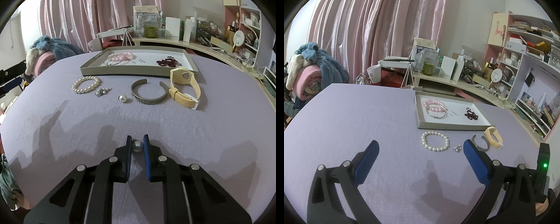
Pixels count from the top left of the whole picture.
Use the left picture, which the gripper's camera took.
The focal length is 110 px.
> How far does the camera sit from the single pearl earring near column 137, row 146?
4.6 in, roughly.
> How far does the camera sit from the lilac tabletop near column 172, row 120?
5.8 in, roughly.
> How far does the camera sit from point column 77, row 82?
9.2 in, roughly.
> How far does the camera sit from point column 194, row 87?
6.9 in, roughly.
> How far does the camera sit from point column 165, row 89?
7.6 in, roughly.
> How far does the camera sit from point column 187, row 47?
21.7 in, roughly.
